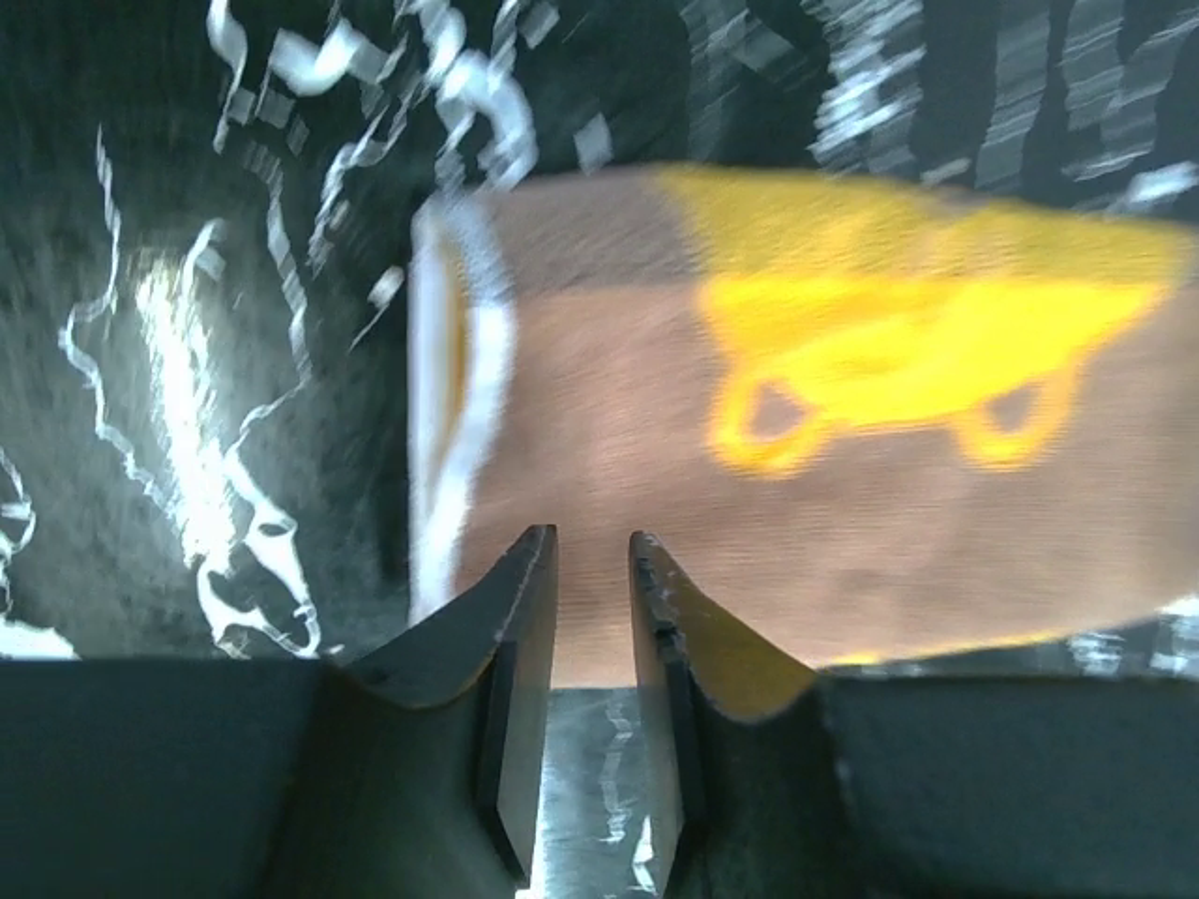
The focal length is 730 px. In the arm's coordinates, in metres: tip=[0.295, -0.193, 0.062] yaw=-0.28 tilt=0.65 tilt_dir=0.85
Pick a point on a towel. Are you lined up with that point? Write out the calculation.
Towel: at (896, 411)
Where the gripper would land if lowered straight down: (556, 503)
Error right in the image ≈ 0.096 m
Error up in the image ≈ 0.018 m
Image right, in the arm's axes = (cos(yaw), sin(yaw)) = (cos(-0.28), sin(-0.28)) = (0.961, -0.276)
Image up, in the arm's axes = (-sin(yaw), cos(yaw)) = (0.276, 0.961)
Move = error right × image right + error up × image up = 0.096 × (0.961, -0.276) + 0.018 × (0.276, 0.961) = (0.097, -0.009) m
New position = tip + move = (0.295, -0.193) + (0.097, -0.009) = (0.392, -0.202) m
Length of the move = √(0.097² + (-0.009)²) = 0.097 m
Lined up (within 0.02 m)? 0.097 ≥ 0.02, so no
